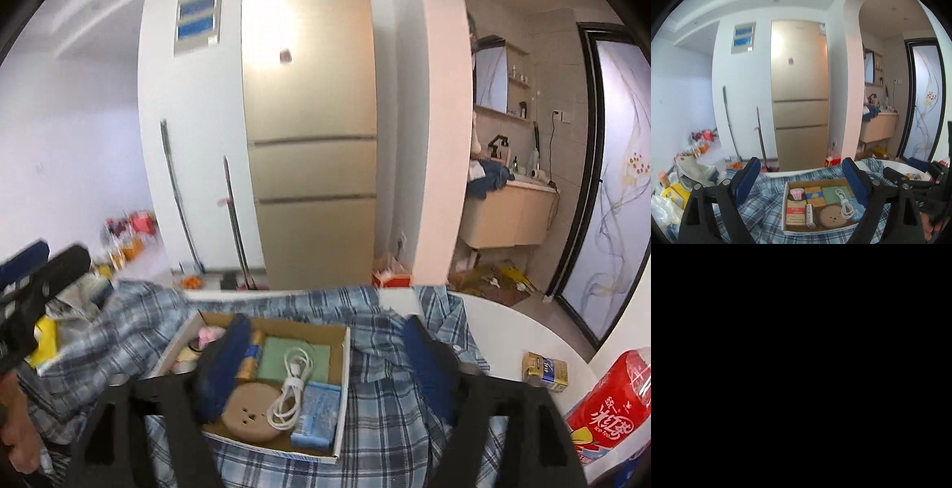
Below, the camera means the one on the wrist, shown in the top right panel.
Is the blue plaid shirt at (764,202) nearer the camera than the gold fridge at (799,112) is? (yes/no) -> Yes.
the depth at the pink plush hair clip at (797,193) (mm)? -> ~319 millimeters.
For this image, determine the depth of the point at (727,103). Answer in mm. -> ~1339 millimeters.
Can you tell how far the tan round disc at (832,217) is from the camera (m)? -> ~0.234 meters.
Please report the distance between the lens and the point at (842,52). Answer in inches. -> ~42.3 inches.
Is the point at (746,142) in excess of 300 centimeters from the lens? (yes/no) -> No.
